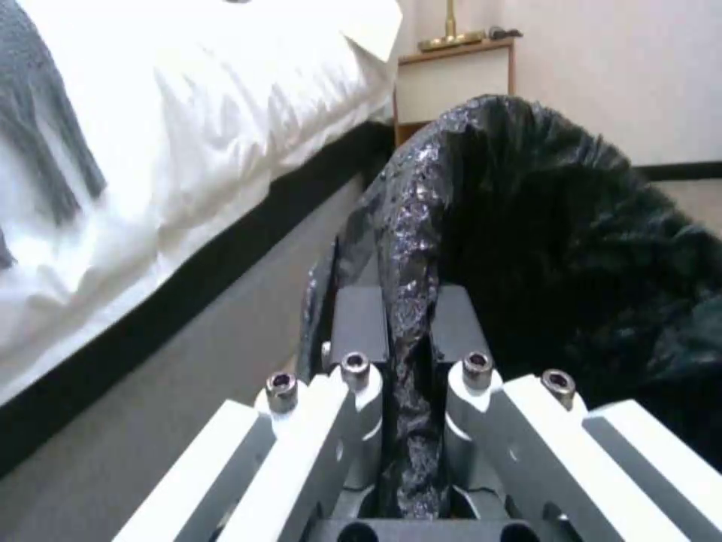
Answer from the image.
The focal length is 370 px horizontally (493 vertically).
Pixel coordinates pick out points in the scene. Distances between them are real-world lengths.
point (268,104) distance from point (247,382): 403 mm.
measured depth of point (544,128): 166 mm.
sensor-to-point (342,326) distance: 106 mm.
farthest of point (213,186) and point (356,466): Point (213,186).
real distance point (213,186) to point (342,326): 536 mm.
